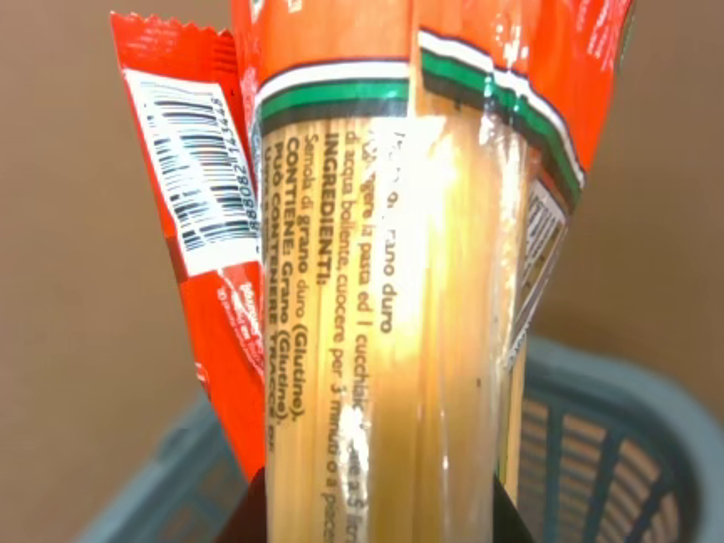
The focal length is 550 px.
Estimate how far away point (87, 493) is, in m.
0.402
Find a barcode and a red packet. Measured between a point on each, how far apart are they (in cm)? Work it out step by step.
Barcode: pixel (181, 109), depth ~ 10.8 cm
Red packet: pixel (178, 57), depth ~ 10.7 cm
Difference across the image ~ 1.0 cm
Depth difference = 10.8 - 10.7 = 0.1 cm
Straight-line distance = sqrt(difference across the image**2 + depth difference**2) = sqrt(1.0**2 + 0.1**2) = 1.0 cm
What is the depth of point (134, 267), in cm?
39.4
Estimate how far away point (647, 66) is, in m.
0.322
